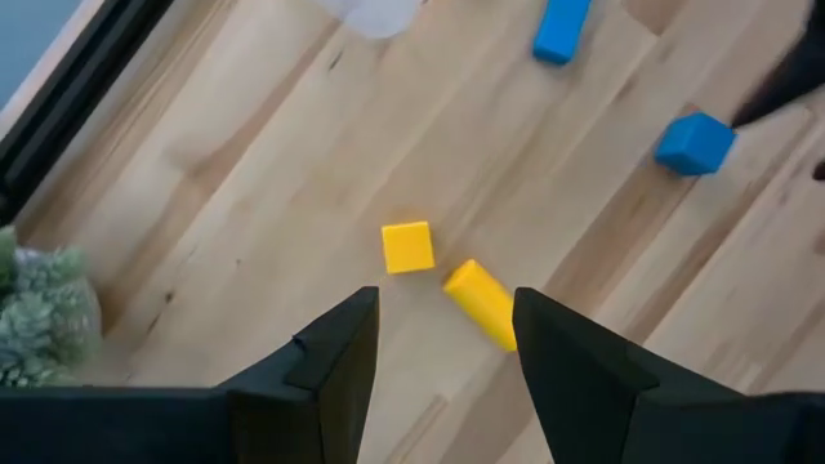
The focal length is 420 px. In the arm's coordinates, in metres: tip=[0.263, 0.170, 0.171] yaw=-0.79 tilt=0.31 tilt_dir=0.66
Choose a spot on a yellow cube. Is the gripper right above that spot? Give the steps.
Yellow cube: pixel (409, 245)
Going straight down, the gripper lands at: (422, 256)
Gap right in the picture: about -0.009 m
Gap up in the picture: about 0.008 m
Picture right, in the arm's axes = (cos(yaw), sin(yaw)) = (cos(-0.79), sin(-0.79)) = (0.704, -0.710)
Picture up, in the arm's axes = (-sin(yaw), cos(yaw)) = (0.710, 0.704)
Move = gap right * picture right + gap up * picture up = -0.009 * (0.704, -0.710) + 0.008 * (0.710, 0.704) = (-0.001, 0.012) m
Target = tip + move = (0.263, 0.170) + (-0.001, 0.012) = (0.262, 0.182) m
Distance to move = sqrt((-0.001)^2 + 0.012^2) = 0.012 m
Lined up (within 0.02 m)? 0.012 < 0.02, so yes
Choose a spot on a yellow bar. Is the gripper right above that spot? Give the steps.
Yellow bar: pixel (480, 299)
Going straight down, the gripper lands at: (422, 256)
Gap right in the picture: about 0.038 m
Gap up in the picture: about -0.029 m
Picture right, in the arm's axes = (cos(yaw), sin(yaw)) = (cos(-0.79), sin(-0.79)) = (0.704, -0.710)
Picture up, in the arm's axes = (-sin(yaw), cos(yaw)) = (0.710, 0.704)
Move = gap right * picture right + gap up * picture up = 0.038 * (0.704, -0.710) + (-0.029) * (0.710, 0.704) = (0.006, -0.047) m
Target = tip + move = (0.263, 0.170) + (0.006, -0.047) = (0.269, 0.123) m
Distance to move = sqrt(0.006^2 + (-0.047)^2) = 0.047 m
Lined up (within 0.02 m)? 0.047 >= 0.02, so no
